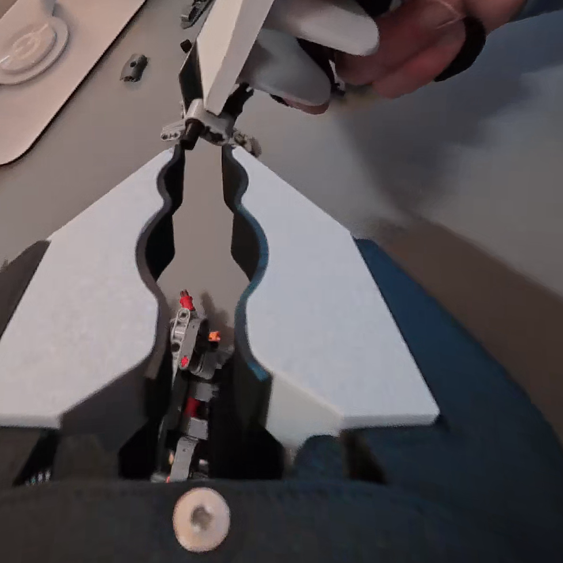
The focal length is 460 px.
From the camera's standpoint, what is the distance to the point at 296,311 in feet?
0.27

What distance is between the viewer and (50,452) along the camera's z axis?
6.2 cm

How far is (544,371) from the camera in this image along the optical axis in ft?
0.76

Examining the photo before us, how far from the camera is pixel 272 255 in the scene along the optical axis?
0.09 metres

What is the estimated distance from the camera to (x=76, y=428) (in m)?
0.06

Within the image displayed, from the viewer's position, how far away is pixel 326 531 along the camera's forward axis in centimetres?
5.5

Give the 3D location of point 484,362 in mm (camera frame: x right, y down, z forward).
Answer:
(29, 11, 80)

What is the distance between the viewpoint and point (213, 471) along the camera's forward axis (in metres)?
0.22

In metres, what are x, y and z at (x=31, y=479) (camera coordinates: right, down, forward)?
(-0.032, 0.024, 0.059)

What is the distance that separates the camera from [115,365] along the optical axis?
6.9 centimetres

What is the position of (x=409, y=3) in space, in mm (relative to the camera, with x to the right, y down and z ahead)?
(52, -117, 187)

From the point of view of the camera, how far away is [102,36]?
36.2cm

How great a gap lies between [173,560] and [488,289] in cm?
22.2
